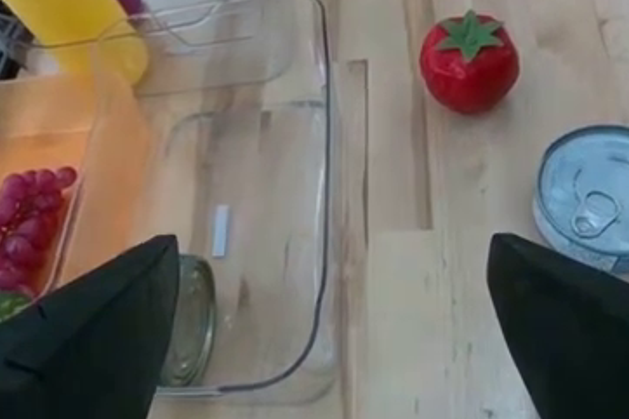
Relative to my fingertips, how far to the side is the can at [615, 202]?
Right by 7.1 in.

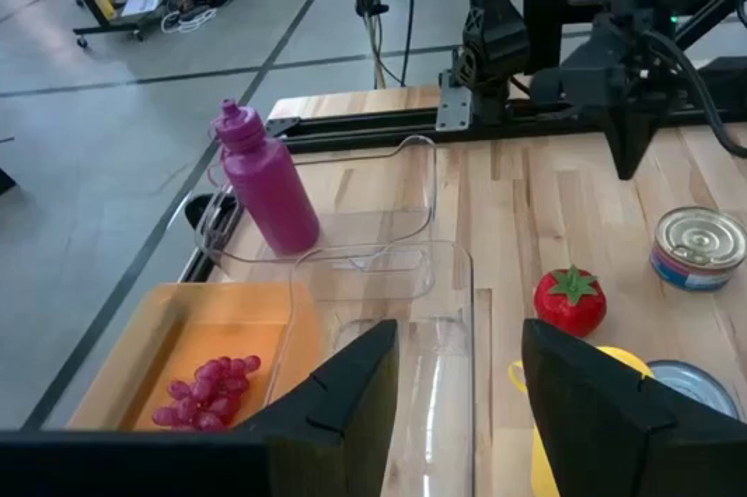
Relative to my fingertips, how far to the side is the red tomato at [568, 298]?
Right by 4.8 in.

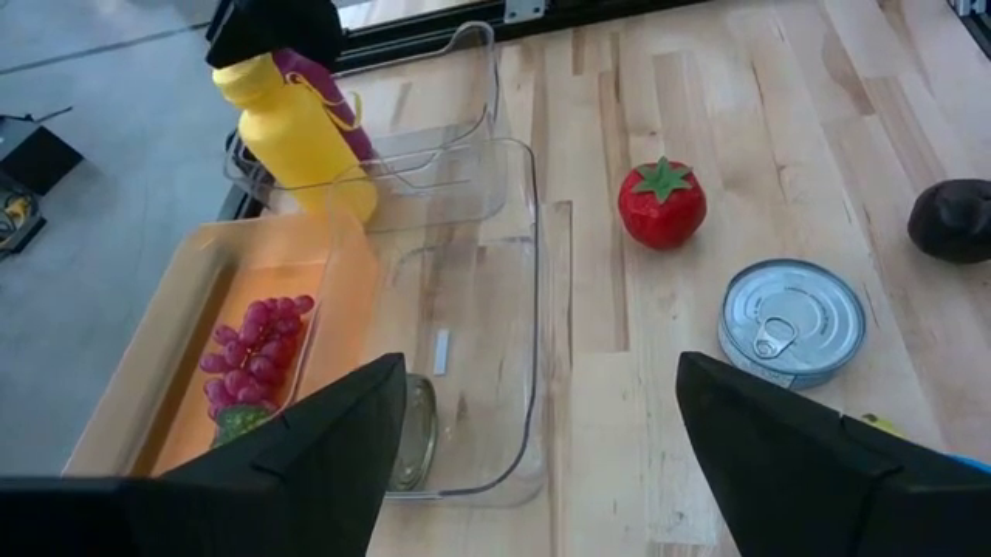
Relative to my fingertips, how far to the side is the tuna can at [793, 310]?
Right by 7.2 in.

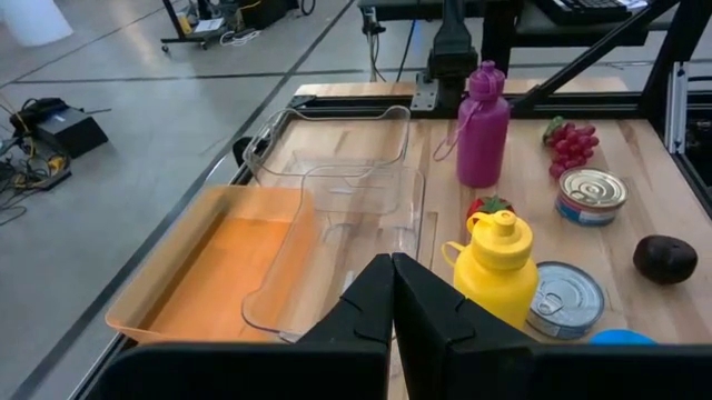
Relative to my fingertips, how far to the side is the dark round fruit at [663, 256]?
Right by 13.1 in.

